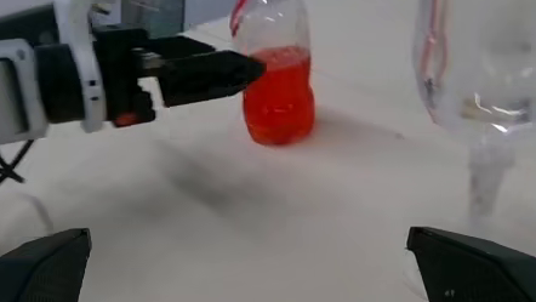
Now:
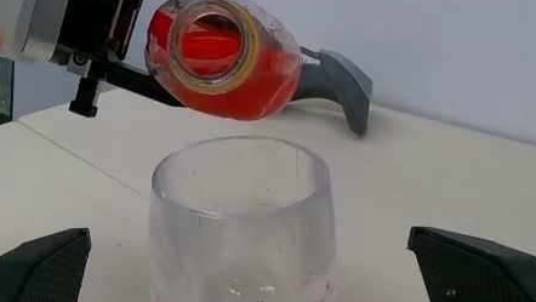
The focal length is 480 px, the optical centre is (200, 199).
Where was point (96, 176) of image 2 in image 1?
hidden
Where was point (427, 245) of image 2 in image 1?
on the gripper
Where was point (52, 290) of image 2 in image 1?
on the gripper
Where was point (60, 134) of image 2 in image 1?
hidden
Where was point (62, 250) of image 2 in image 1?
on the gripper
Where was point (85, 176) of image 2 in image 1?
hidden
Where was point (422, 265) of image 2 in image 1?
on the gripper
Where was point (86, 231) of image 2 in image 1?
on the gripper
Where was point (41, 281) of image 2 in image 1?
on the gripper
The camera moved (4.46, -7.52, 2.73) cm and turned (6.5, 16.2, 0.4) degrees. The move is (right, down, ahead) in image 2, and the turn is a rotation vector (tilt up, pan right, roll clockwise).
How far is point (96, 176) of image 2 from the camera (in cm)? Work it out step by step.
Same point in image 1: hidden, so can't triangulate
Estimated depth ≈ 53.4 cm
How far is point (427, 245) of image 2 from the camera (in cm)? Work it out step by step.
Same point in image 1: it moves with the camera, so can't triangulate
Estimated depth ≈ 9.6 cm
